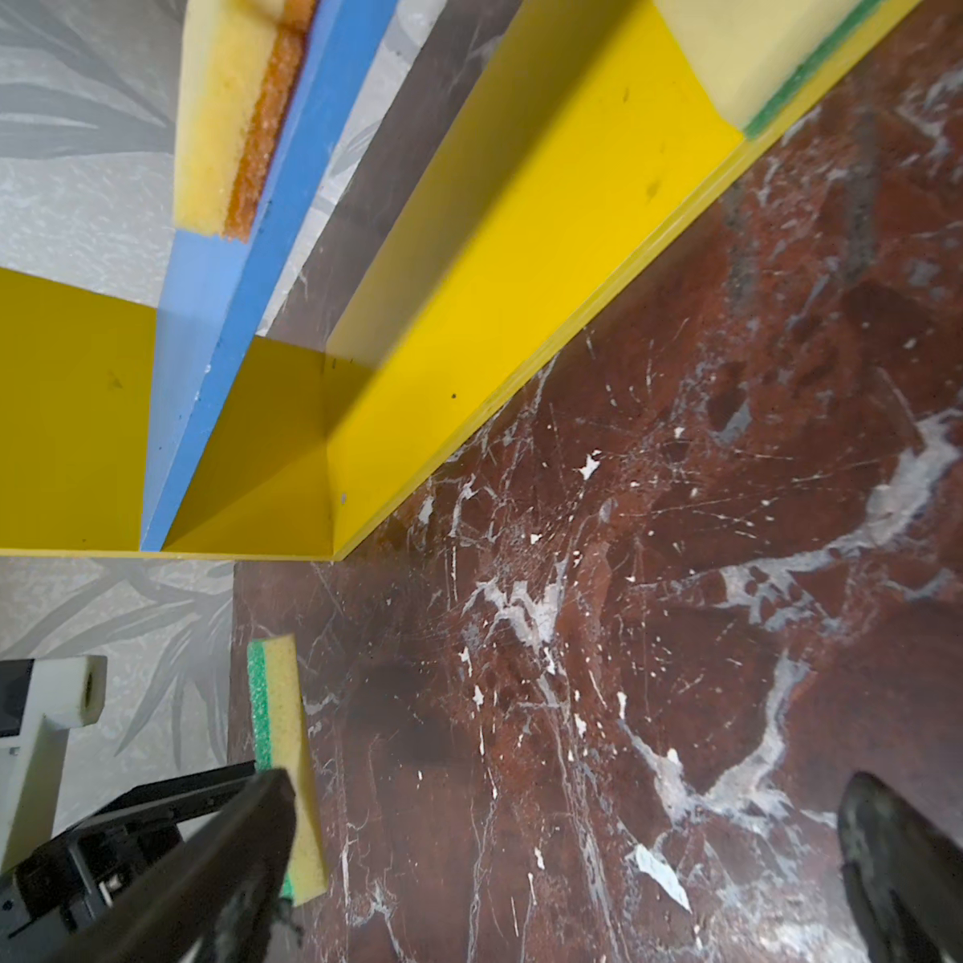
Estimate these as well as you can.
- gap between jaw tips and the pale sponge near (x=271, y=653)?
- roughly 224mm
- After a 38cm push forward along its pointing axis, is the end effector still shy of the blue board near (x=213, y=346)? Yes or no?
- no
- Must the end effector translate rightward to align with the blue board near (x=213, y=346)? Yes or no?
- no
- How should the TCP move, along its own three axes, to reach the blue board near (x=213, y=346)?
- 142mm to the left, 34mm up, 168mm forward
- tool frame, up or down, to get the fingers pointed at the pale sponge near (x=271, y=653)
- down
